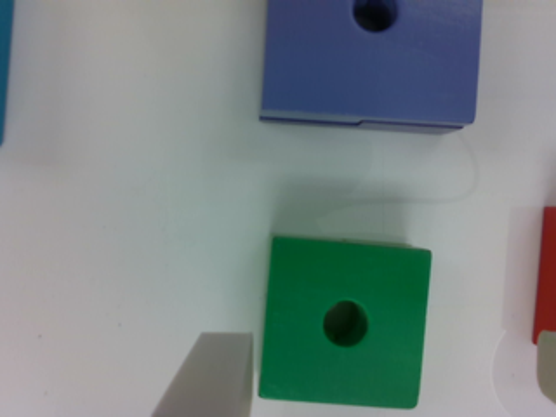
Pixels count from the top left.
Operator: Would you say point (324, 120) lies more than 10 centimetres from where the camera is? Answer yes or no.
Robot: Yes.
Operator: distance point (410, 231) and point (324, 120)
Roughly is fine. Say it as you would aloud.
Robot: Six centimetres.
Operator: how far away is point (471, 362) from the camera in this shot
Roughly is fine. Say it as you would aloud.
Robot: Twenty-two centimetres.
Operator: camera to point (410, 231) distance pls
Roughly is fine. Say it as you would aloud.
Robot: Twenty-two centimetres.
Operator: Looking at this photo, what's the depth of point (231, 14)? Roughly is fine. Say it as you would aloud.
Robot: Twenty-two centimetres.
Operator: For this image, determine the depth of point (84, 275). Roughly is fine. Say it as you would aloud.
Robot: Twenty-one centimetres.
